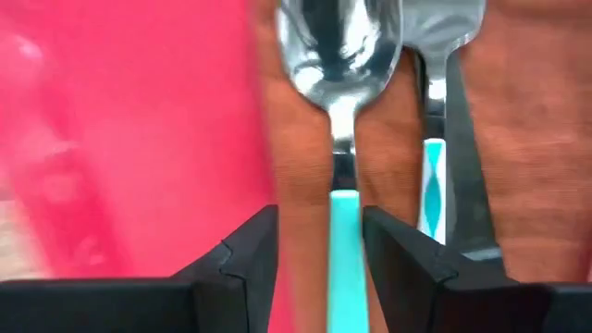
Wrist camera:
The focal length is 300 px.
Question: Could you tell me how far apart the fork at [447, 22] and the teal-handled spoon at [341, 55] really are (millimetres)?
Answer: about 36 millimetres

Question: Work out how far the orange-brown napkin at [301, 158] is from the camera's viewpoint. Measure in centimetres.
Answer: about 11.5 centimetres

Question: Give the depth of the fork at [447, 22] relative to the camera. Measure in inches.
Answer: about 3.8 inches

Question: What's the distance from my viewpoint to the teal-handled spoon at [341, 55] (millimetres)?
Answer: about 101 millimetres

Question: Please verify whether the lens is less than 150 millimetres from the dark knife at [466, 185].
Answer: yes

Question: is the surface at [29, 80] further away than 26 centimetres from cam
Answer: no

